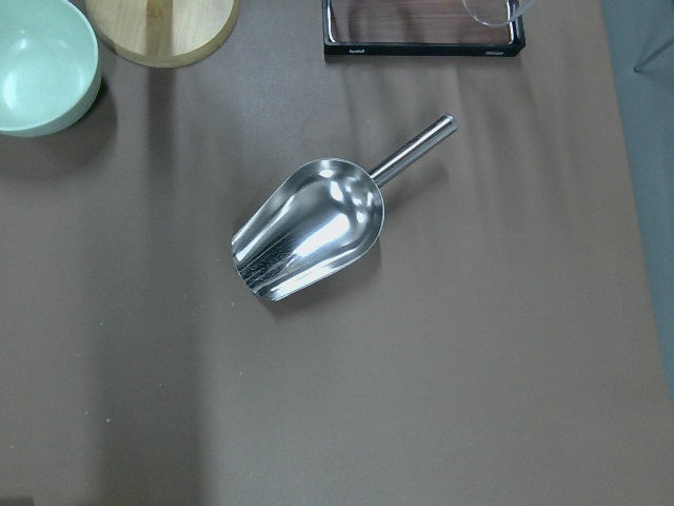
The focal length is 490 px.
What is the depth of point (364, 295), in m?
0.462
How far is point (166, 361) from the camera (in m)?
0.434
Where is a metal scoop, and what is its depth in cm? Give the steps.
Pixel: (321, 220)
Opposite edges: (311, 162), (379, 231)
Span in pixels = √((379 - 311)² + (231 - 162)²) = 97 px
Real span ≈ 8.8 cm
Distance from the camera = focal length × real span / span in pixels = 490 × 8.8 / 97 = 44.5 cm
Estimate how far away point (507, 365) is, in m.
0.464
